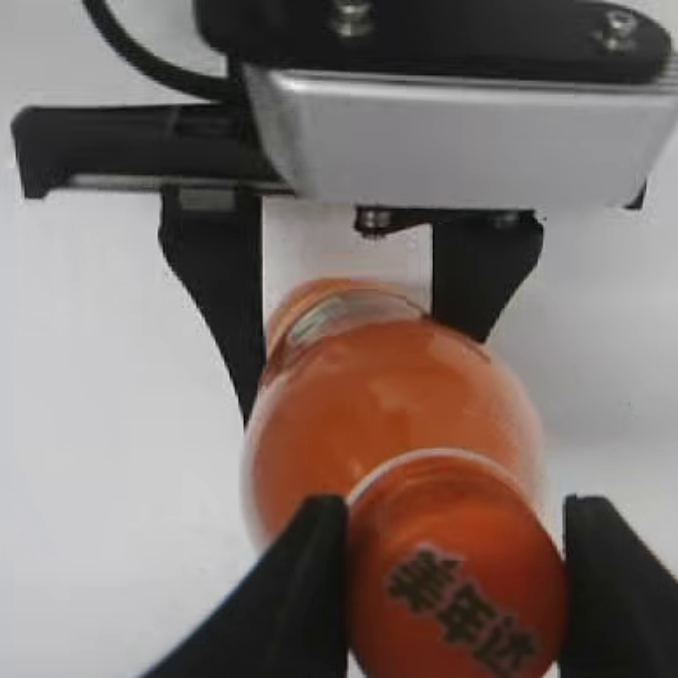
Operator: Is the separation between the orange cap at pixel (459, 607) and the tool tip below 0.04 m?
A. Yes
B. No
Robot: A
